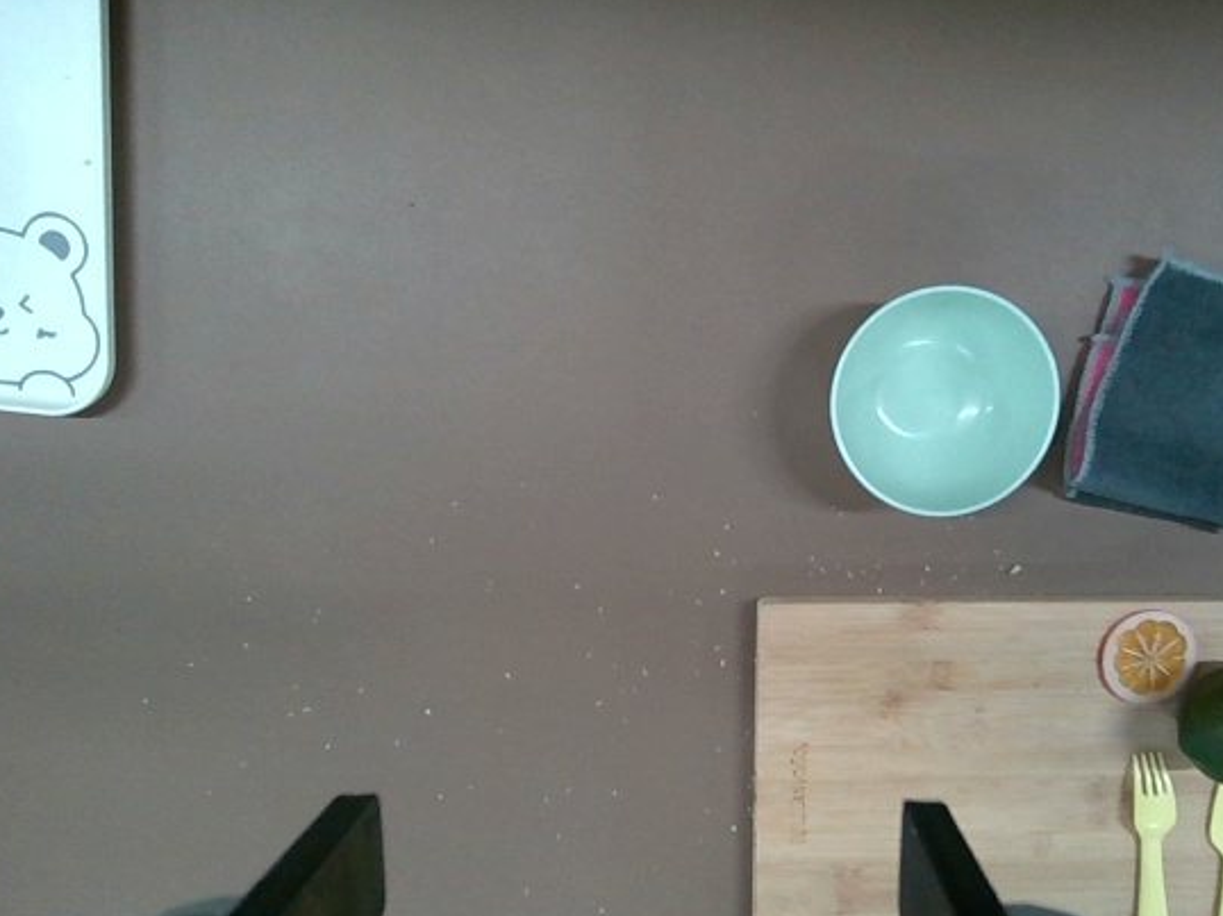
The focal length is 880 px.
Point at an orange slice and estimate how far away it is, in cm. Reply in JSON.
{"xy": [1149, 651], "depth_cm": 51.8}
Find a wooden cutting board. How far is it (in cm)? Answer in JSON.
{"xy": [971, 708], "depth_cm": 52.6}
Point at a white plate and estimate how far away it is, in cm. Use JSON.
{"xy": [44, 117], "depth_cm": 47.4}
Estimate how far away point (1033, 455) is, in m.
0.461
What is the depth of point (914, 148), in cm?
48.3
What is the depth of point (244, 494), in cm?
51.4
